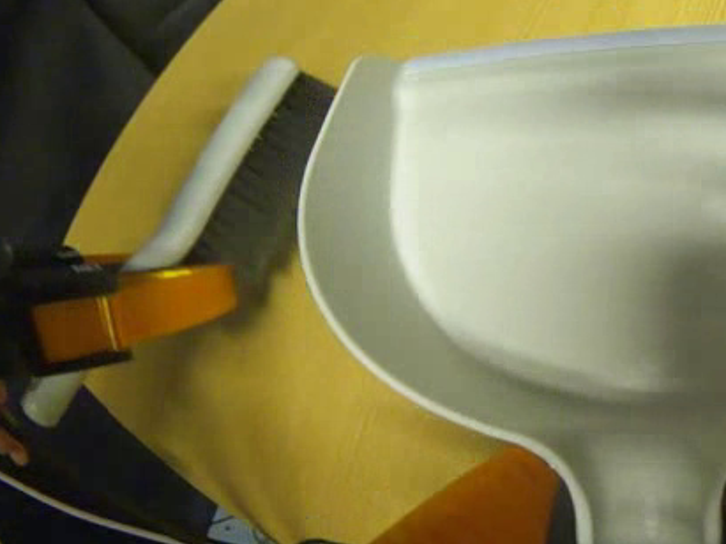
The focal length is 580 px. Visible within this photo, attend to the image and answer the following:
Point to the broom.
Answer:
[239,166]

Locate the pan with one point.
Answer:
(645,219)

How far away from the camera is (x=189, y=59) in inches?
19.74

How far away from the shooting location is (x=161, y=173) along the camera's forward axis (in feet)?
1.429

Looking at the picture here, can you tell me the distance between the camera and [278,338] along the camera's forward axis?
29.6 centimetres

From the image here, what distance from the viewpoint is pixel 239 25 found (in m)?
0.477
